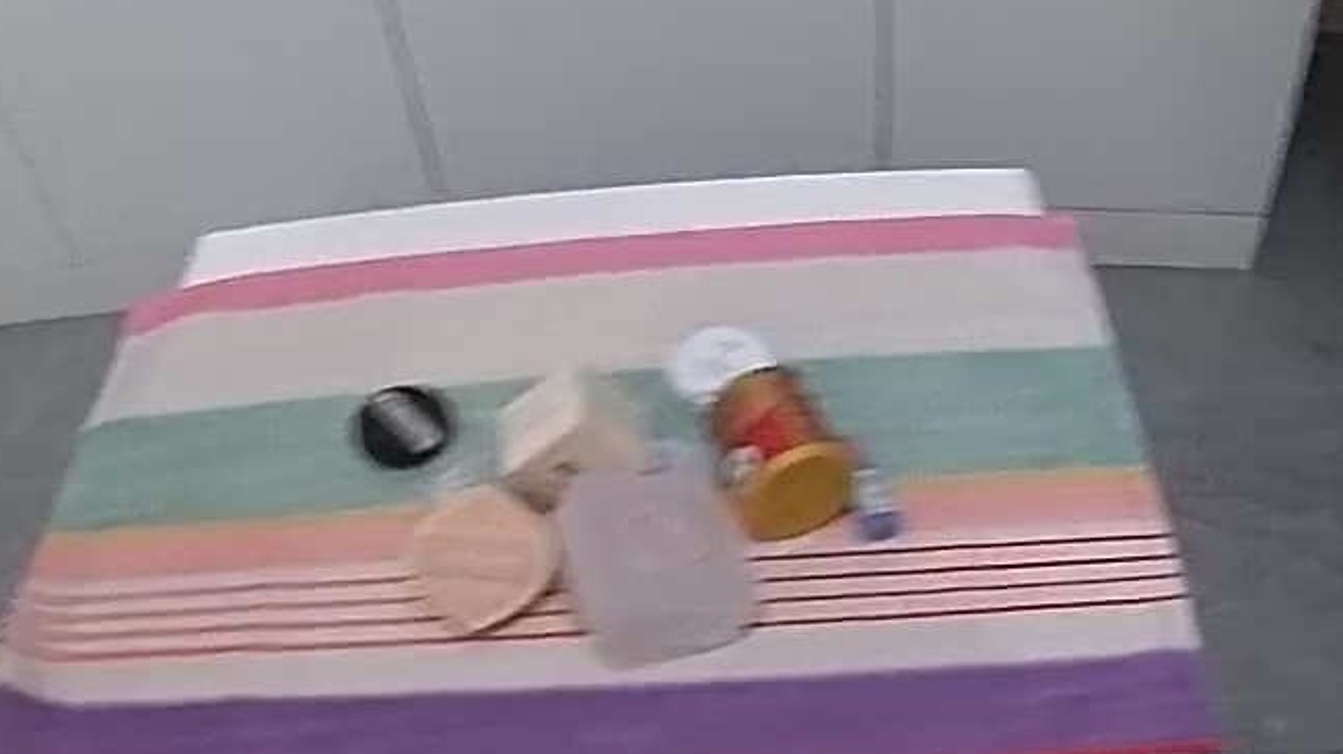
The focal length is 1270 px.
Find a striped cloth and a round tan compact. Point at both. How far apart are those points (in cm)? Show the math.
Striped cloth: pixel (602, 750), depth ~ 55.3 cm
Round tan compact: pixel (489, 565), depth ~ 59.9 cm
Offset in the image plane ~ 9.7 cm
Depth offset = 59.9 - 55.3 = 4.6 cm
Straight-line distance = sqrt(offset in the image plane**2 + depth offset**2) = sqrt(9.7**2 + 4.6**2) = 10.7 cm
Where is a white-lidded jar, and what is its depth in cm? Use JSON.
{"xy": [715, 359], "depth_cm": 65.7}
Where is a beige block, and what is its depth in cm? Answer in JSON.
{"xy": [565, 435], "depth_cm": 58.3}
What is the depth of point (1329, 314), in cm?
122.3
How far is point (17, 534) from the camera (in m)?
1.292
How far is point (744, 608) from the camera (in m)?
0.565
